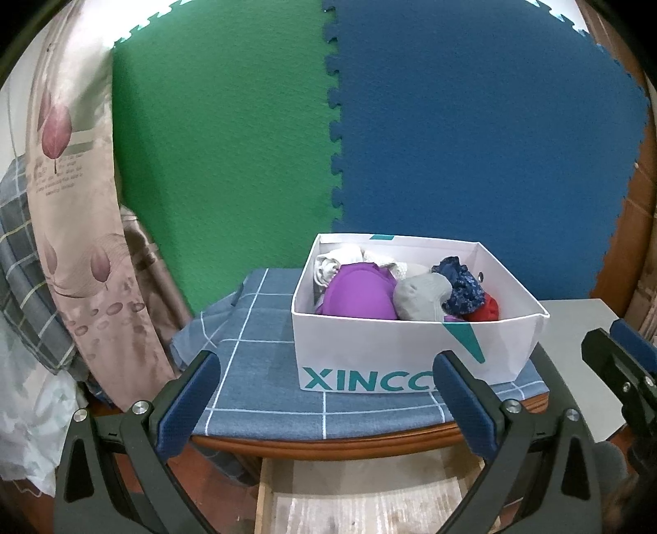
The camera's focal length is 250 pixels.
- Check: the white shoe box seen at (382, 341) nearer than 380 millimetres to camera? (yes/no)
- Yes.
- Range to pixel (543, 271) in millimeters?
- The depth is 542 millimetres.
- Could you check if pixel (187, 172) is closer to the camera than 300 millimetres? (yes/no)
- No.
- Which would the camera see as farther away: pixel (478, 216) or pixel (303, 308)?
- Pixel (478, 216).
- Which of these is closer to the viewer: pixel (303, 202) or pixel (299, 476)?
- Closer: pixel (299, 476)
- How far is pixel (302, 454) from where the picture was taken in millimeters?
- Estimated at 212 millimetres.
